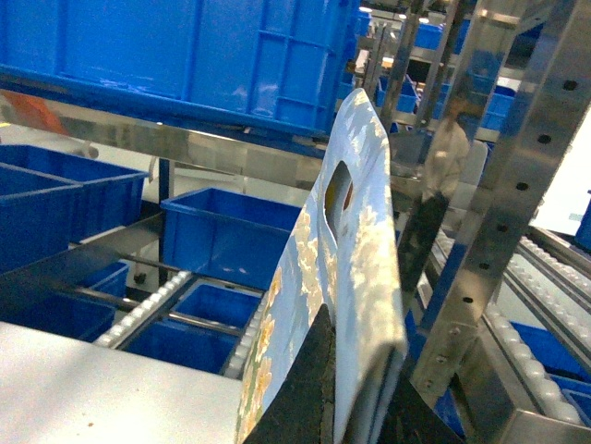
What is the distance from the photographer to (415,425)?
6.3 cm

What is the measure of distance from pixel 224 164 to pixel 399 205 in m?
0.19

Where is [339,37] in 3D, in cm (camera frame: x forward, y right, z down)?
(34.8, 3.5, -18.3)

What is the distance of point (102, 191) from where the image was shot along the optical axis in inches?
40.20

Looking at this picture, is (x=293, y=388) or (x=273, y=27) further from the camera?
(x=273, y=27)

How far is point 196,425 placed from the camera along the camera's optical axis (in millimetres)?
457

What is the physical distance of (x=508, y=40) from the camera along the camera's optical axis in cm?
39.1

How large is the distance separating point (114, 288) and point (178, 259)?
1.543ft

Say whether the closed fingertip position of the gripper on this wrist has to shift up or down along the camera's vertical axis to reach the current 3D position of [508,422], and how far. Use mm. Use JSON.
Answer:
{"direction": "down", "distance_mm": 168}

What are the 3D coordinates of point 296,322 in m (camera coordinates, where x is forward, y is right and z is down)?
(0.122, -0.002, 0.030)

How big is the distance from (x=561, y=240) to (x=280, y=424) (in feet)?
4.04

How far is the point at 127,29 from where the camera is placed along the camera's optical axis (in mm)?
358

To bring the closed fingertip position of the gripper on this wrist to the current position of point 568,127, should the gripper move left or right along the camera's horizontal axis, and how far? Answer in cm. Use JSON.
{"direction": "right", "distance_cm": 24.3}

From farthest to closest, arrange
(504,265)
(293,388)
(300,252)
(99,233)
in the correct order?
1. (99,233)
2. (504,265)
3. (300,252)
4. (293,388)

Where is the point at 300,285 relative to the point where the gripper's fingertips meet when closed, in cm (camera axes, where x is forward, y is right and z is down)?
(2.8, -1.0, -0.4)

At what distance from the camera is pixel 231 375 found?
0.62 m

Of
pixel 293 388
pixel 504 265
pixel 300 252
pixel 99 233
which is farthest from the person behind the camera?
pixel 99 233

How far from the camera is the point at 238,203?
46.21 inches

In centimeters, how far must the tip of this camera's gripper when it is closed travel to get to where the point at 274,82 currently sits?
30.6

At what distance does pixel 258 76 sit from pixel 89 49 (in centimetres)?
17.4

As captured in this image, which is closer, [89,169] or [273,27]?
[273,27]

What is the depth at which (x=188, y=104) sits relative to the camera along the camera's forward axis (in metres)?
0.36

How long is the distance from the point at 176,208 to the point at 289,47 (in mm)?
648

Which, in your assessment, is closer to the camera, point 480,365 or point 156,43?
point 156,43

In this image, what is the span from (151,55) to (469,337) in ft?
1.60

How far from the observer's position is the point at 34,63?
37.8cm

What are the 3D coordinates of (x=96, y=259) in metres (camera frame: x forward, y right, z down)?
(0.933, -0.520, 0.069)
